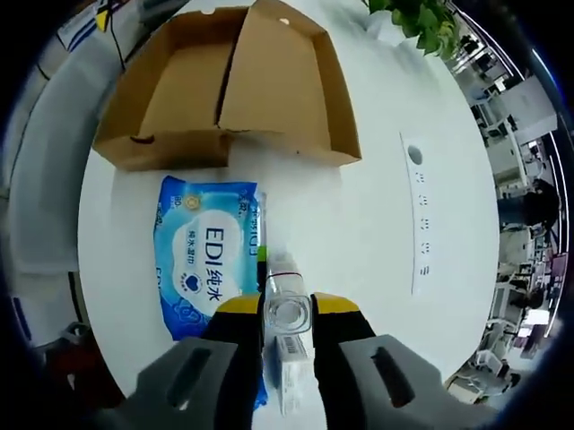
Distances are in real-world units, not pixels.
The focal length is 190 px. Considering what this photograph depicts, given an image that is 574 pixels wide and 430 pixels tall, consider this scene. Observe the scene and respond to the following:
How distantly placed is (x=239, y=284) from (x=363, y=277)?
0.545ft

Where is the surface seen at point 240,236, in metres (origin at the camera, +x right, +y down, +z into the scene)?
(-0.045, 0.024, 0.176)

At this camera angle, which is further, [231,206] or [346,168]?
[346,168]

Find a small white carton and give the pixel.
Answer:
[290,374]

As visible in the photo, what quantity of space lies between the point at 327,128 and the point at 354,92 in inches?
4.88

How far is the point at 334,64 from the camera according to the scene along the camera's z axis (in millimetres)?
229

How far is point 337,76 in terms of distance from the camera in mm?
227

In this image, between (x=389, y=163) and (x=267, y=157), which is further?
(x=389, y=163)

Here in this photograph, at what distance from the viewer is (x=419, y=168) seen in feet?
0.925

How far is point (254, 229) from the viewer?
7.01 inches

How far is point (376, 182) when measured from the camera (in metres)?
0.257

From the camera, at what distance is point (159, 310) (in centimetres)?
17.9

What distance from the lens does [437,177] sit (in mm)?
292

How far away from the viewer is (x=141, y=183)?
19.6 cm

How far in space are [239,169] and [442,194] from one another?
382mm

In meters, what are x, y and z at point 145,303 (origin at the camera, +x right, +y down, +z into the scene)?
(-0.189, 0.122, 0.176)

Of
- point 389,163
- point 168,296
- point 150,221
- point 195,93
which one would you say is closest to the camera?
point 168,296

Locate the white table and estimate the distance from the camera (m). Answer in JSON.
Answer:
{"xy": [386, 242], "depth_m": 0.248}

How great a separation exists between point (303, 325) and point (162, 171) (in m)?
0.235

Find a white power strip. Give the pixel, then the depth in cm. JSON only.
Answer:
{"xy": [420, 215], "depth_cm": 26.8}

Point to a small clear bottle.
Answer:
(287,302)
